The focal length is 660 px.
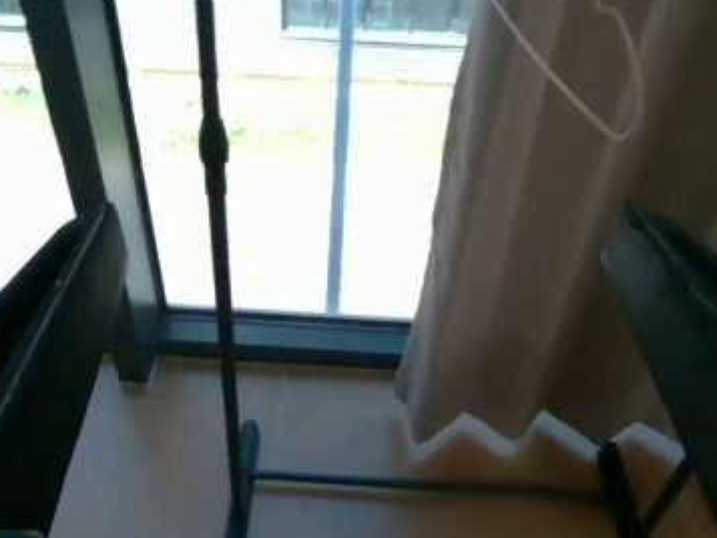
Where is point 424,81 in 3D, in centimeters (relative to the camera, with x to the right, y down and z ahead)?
(11.6, -33.5, 117.7)

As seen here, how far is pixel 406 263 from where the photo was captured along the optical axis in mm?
1492

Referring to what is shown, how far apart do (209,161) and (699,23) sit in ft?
2.13

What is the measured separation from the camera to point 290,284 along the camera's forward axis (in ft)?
5.07

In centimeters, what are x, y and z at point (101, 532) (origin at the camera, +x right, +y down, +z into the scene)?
(-50.2, 51.5, 126.5)

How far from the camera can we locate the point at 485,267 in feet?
3.78

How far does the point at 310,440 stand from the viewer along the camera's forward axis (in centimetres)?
144.5

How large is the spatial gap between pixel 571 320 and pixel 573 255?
17.3cm

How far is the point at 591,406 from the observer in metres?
1.41

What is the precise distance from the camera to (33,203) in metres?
1.36

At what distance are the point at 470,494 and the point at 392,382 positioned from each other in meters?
0.31

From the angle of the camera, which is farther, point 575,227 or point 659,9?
point 575,227

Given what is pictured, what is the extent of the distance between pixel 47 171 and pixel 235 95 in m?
0.44

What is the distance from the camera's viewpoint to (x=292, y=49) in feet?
3.73

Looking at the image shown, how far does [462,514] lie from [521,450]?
21.2cm

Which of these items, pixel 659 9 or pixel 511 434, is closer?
pixel 659 9

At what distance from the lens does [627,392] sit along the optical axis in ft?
4.37

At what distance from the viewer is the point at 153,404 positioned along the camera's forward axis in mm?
1483

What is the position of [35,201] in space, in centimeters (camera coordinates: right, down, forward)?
(-69.0, -14.3, 136.0)

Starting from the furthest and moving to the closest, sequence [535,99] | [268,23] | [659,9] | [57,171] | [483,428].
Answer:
[483,428]
[57,171]
[268,23]
[535,99]
[659,9]

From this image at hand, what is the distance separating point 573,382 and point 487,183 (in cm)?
58.1

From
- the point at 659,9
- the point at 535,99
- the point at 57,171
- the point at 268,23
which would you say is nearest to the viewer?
the point at 659,9
